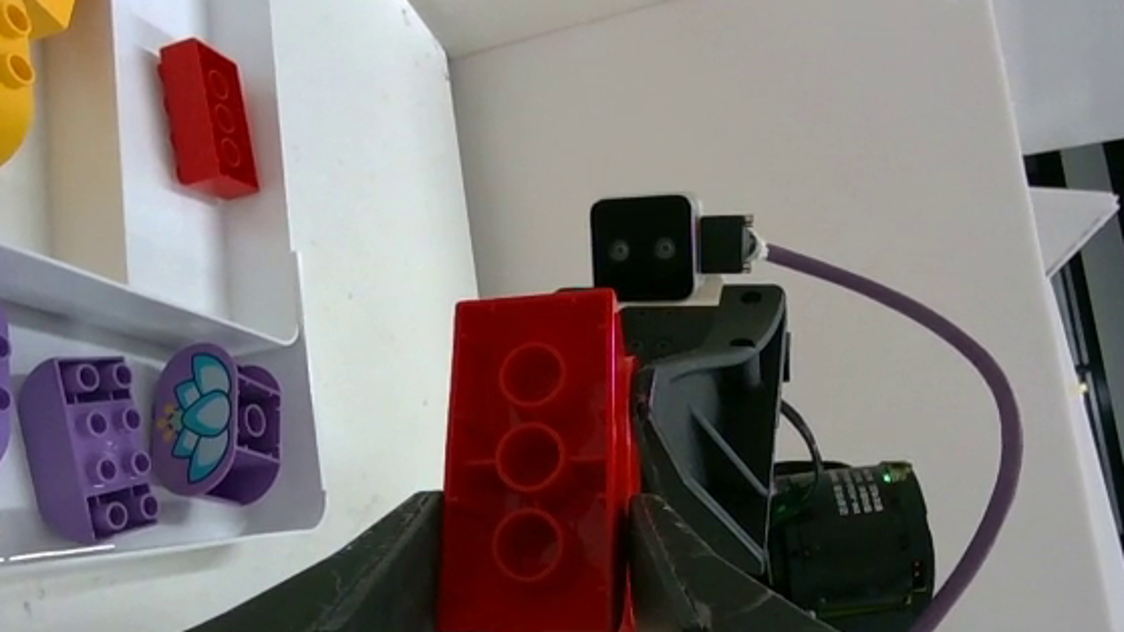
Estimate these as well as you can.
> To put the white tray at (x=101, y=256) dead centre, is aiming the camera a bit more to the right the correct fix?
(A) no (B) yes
(A) no
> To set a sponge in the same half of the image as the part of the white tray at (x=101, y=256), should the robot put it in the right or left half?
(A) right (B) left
(B) left
